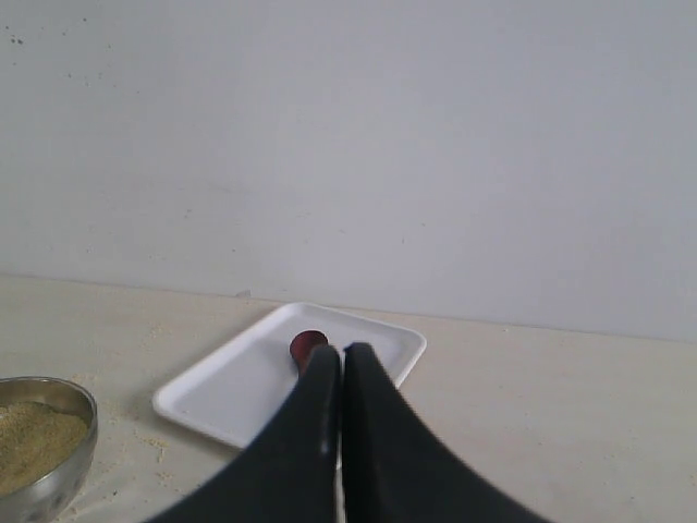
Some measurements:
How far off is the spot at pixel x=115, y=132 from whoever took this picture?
26.8 inches.
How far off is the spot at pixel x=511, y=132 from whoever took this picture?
23.9 inches.
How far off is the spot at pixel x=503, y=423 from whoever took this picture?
19.7 inches.
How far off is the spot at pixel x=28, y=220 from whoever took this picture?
29.3 inches.
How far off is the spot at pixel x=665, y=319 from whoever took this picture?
26.0 inches.
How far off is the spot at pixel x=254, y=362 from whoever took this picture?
22.7 inches.
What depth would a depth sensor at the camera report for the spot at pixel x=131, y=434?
Maybe 18.3 inches.
